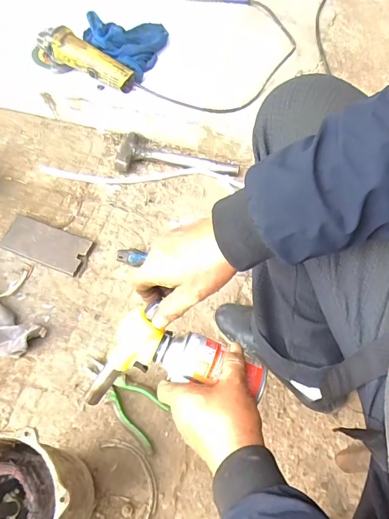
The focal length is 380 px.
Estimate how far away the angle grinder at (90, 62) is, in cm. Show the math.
Edges: (36, 41), (133, 72)
Actual size across the line of sight ≈ 24.8 cm
Size in the image = √((133 − 36)² + (72 − 41)²) = 102 px
Depth = focal length × actual size ÷ size in the image = 380 × 24.8 ÷ 102 = 92.4 cm
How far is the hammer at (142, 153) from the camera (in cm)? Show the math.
Edges: (114, 164), (239, 166)
Actual size across the line of sight ≈ 30.2 cm
Size in the image = √((239 − 114)² + (166 − 164)²) = 125 px
Depth = focal length × actual size ÷ size in the image = 380 × 30.2 ÷ 125 = 91.8 cm
